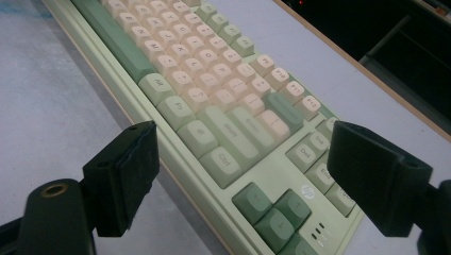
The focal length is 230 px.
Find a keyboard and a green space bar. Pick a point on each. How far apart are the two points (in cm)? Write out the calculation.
Keyboard: pixel (188, 77), depth ≈ 17.3 cm
Green space bar: pixel (129, 55), depth ≈ 16.5 cm
Difference across the image ≈ 4.4 cm
Depth difference = 17.3 - 16.5 = 0.8 cm
Total distance = √(difference across the image² + depth difference²) = √(4.4² + 0.8²) = 4.5 cm
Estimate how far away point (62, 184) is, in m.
0.065
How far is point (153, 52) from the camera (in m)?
0.175
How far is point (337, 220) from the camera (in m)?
0.149
